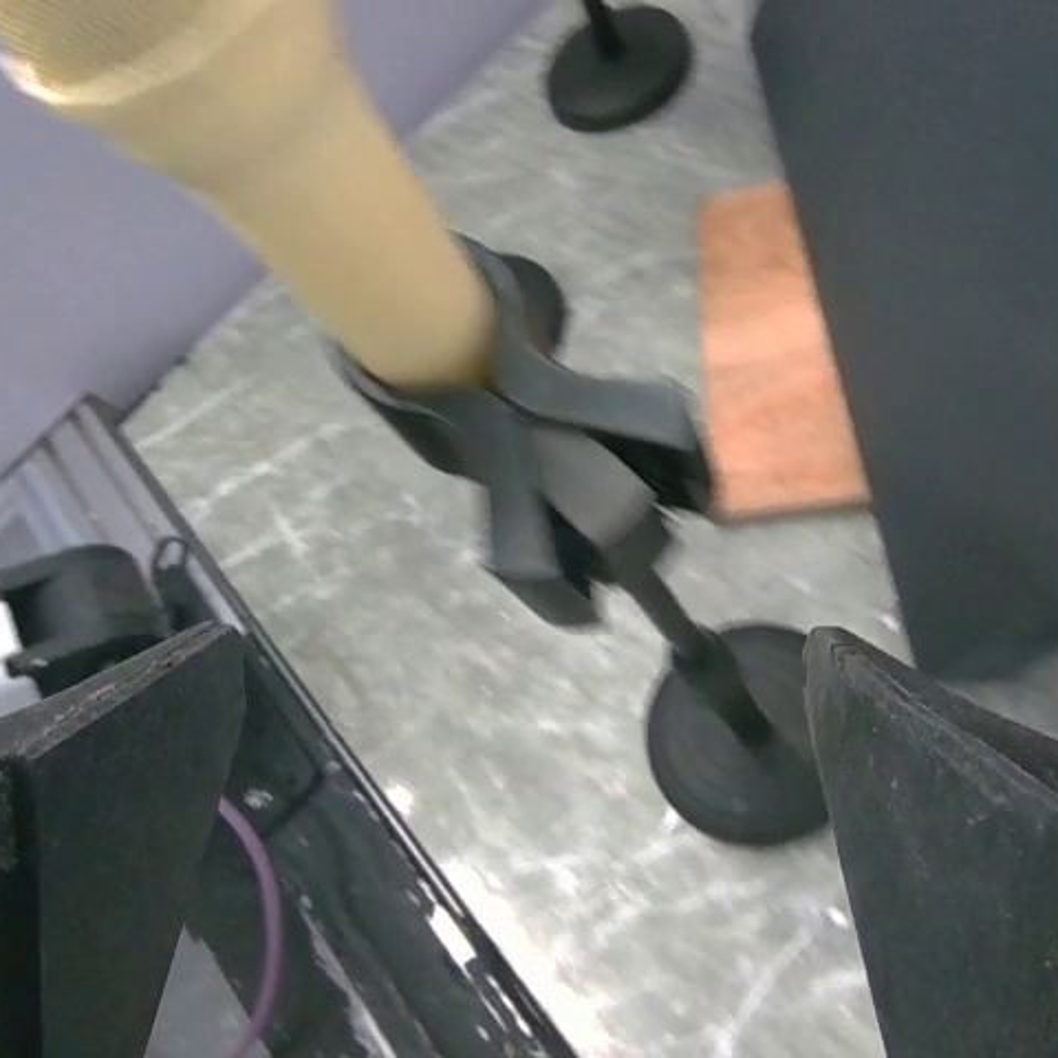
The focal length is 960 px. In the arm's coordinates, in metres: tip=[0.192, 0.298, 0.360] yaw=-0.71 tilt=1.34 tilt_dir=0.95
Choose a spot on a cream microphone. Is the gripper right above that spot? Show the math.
Cream microphone: pixel (217, 82)
Going straight down, the gripper lands at: (810, 873)
Error right in the picture ≈ -0.024 m
Error up in the picture ≈ 0.069 m
Picture right, in the arm's axes = (cos(yaw), sin(yaw)) = (cos(-0.71), sin(-0.71)) = (0.758, -0.652)
Picture up, in the arm's axes = (-sin(yaw), cos(yaw)) = (0.652, 0.758)
Move = error right * picture right + error up * picture up = -0.024 * (0.758, -0.652) + 0.069 * (0.652, 0.758) = (0.027, 0.068) m
Goal = tip + move = (0.192, 0.298) + (0.027, 0.068) = (0.219, 0.366) m
Length of the move = sqrt(0.027^2 + 0.068^2) = 0.073 m
Lined up (within 0.02 m)? 0.073 >= 0.02, so no
